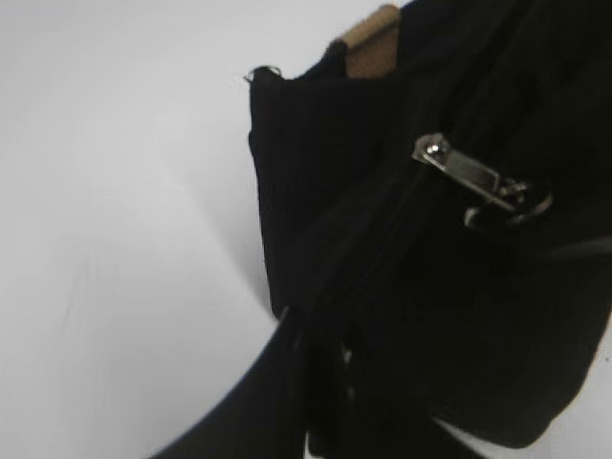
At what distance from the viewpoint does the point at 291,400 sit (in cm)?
7.7

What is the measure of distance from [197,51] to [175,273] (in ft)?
0.619

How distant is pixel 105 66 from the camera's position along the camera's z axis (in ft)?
1.192

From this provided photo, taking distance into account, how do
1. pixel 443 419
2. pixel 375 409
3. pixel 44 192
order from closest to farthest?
pixel 375 409 < pixel 443 419 < pixel 44 192

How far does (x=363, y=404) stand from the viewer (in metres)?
0.076

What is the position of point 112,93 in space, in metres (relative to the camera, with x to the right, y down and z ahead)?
(-0.145, -0.091, 0.348)

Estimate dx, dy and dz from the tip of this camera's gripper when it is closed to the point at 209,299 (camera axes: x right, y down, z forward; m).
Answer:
(-0.057, 0.013, 0.138)

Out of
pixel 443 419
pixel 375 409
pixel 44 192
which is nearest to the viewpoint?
pixel 375 409

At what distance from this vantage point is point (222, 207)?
292 millimetres

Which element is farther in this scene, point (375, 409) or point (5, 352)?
point (5, 352)

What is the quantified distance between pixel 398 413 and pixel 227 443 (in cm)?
2.7

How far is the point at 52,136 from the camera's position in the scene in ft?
1.077

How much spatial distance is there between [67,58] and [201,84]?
0.114 m

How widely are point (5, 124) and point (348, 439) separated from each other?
0.362 metres

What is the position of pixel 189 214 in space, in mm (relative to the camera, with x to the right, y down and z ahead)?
(-74, -1, 291)

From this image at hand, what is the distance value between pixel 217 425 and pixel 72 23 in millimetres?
417

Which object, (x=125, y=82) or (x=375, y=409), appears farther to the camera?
(x=125, y=82)

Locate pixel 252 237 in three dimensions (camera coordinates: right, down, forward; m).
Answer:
(-0.033, 0.013, 0.277)

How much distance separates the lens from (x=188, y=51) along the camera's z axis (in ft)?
1.208

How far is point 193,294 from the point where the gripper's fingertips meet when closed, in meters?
0.156

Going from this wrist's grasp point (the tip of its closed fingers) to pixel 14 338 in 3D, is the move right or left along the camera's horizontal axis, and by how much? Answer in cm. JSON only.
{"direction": "left", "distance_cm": 16.1}

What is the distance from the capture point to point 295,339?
9.7 cm

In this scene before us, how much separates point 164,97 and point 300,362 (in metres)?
0.298

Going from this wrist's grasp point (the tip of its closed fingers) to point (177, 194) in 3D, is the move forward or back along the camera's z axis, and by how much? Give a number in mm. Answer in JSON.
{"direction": "forward", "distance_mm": 179}

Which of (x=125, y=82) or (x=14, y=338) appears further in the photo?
(x=125, y=82)

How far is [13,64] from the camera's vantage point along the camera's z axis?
0.369 meters

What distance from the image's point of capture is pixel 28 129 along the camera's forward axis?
0.332 m
